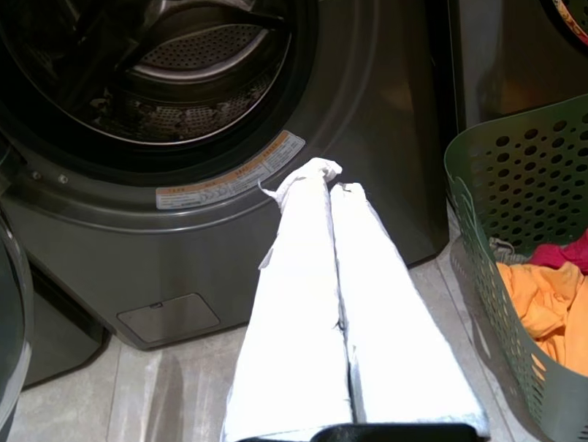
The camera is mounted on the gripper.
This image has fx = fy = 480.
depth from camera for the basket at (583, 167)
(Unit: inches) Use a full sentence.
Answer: Judging by eye, the basket at (583, 167) is 28.0 in from the camera.
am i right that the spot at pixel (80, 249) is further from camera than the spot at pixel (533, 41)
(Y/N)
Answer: Y
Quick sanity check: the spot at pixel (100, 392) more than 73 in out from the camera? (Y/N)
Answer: N
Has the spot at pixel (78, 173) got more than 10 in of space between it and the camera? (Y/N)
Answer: Y
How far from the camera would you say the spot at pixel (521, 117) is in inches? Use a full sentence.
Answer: From the lens, the spot at pixel (521, 117) is about 25.4 in away.
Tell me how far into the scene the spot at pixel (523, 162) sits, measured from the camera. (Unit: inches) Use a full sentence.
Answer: From the lens, the spot at pixel (523, 162) is about 27.5 in away.
